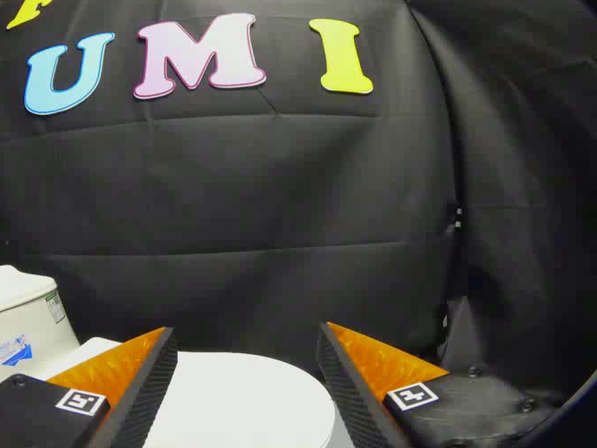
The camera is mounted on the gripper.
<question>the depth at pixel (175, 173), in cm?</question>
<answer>about 66.8 centimeters</answer>
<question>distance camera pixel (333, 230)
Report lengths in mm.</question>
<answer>about 760 millimeters</answer>
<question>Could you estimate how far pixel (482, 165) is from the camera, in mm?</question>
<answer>about 719 millimeters</answer>
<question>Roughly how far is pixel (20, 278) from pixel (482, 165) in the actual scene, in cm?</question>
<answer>about 116.4 centimeters</answer>
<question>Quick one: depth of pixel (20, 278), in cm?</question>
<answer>about 35.7 centimeters</answer>
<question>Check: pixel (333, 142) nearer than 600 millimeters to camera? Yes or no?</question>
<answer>no</answer>
